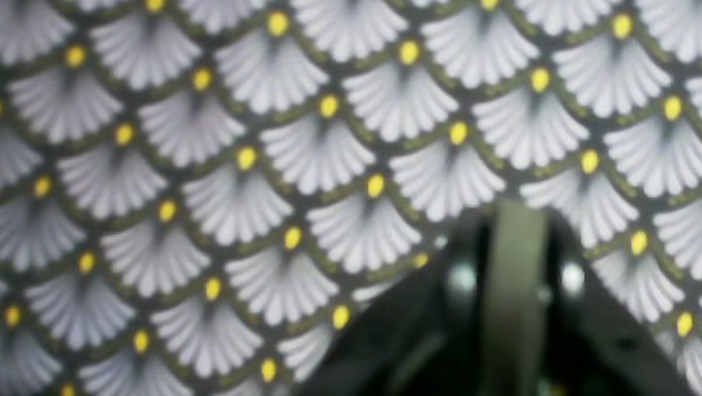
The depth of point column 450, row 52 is 190 mm.
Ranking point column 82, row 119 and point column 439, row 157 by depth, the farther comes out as point column 82, row 119.
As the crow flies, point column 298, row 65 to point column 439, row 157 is 50 mm.
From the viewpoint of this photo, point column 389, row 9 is 196 mm away.
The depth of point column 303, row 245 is 194 mm.
